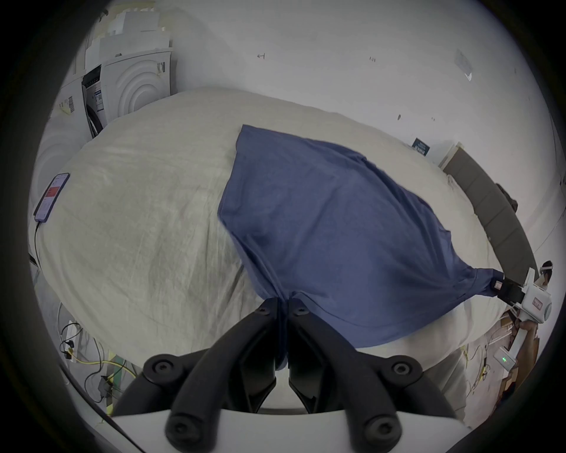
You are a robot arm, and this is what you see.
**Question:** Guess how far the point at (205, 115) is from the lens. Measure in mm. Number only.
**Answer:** 437

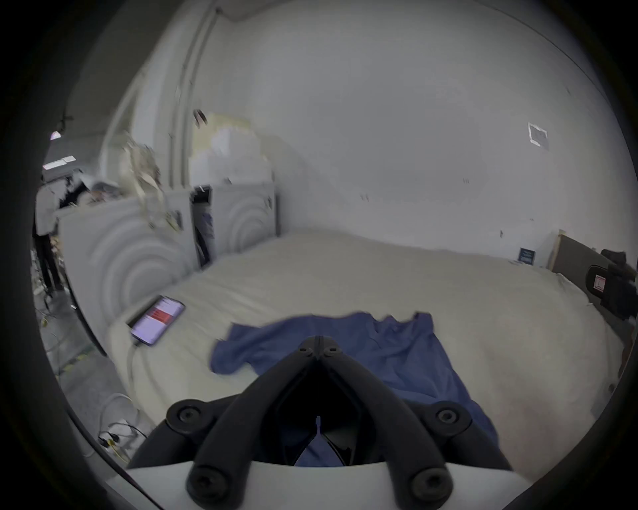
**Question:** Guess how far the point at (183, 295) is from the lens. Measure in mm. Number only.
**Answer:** 479

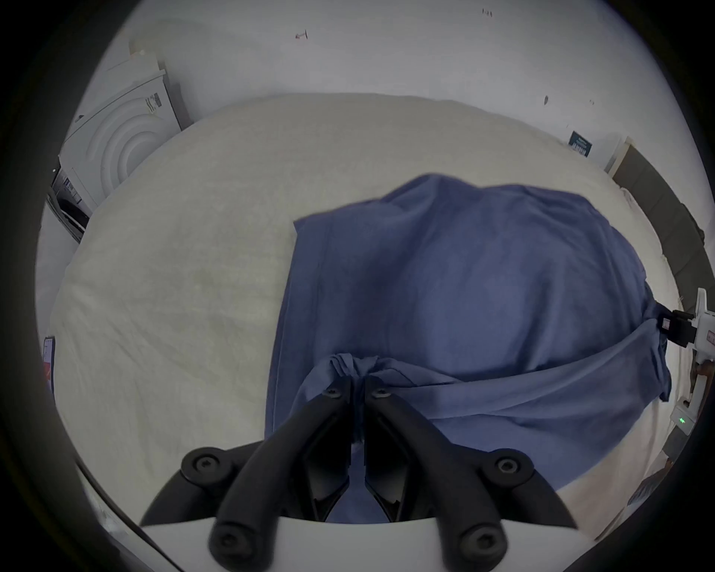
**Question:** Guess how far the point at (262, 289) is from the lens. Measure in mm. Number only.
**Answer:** 140

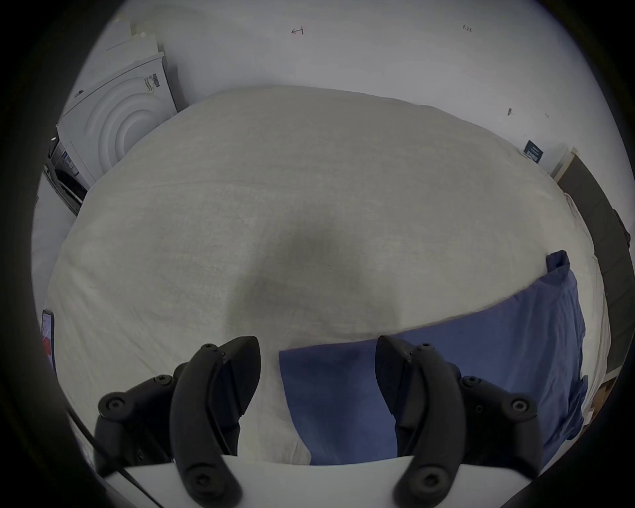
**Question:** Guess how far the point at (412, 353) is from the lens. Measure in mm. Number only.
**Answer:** 76

